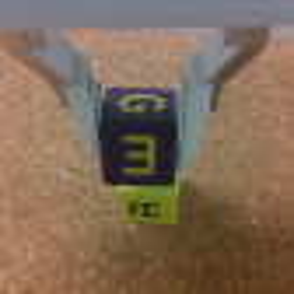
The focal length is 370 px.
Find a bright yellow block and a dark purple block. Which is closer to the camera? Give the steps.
Bright yellow block: pixel (152, 204), depth ≈ 21.7 cm
Dark purple block: pixel (141, 120), depth ≈ 18.5 cm
Depths: 18.5 < 21.7
Closer to the camera: dark purple block
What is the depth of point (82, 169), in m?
0.261
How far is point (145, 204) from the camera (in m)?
0.218
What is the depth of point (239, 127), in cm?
28.4
